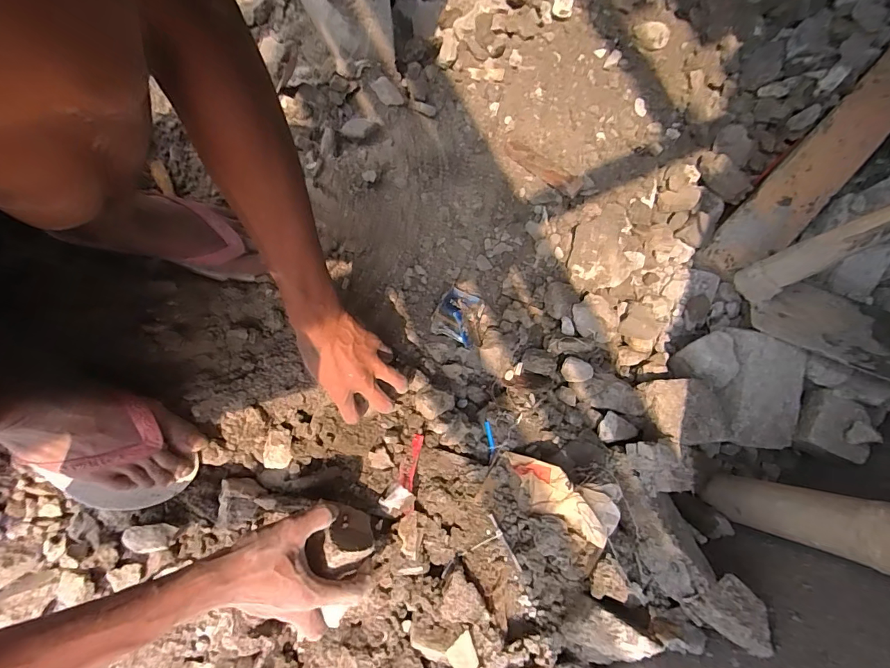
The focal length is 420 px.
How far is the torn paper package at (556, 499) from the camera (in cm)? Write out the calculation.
Edge pixels: (505, 456), (620, 517)
Physical size ≈ 16.4 cm
Size in pixels = √((620 - 505)² + (517 - 456)²) = 130 px
Depth = focal length · physical size / size in pixels = 420 · 16.4 / 130 = 53.0 cm
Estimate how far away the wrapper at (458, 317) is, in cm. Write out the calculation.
Edge pixels: (468, 291), (450, 338)
Physical size ≈ 7.9 cm
Size in pixels = √((468 - 450)² + (338 - 291)²) = 50 px
Depth = focal length · physical size / size in pixels = 420 · 7.9 / 50 = 66.4 cm
